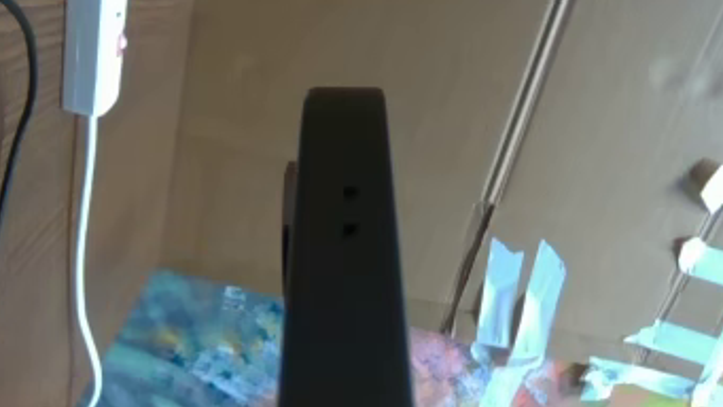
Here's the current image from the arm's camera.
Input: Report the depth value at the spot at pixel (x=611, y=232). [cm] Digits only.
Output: 97.8
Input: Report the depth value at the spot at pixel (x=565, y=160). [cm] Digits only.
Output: 93.7
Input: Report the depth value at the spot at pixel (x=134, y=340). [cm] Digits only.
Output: 104.5
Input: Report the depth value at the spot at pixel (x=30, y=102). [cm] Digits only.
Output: 42.9
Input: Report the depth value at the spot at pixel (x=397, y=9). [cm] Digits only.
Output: 86.5
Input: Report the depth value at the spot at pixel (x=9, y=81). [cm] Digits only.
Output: 40.3
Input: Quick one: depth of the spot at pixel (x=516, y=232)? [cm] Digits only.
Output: 97.8
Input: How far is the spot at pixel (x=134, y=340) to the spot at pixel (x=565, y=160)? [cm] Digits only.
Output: 68.7
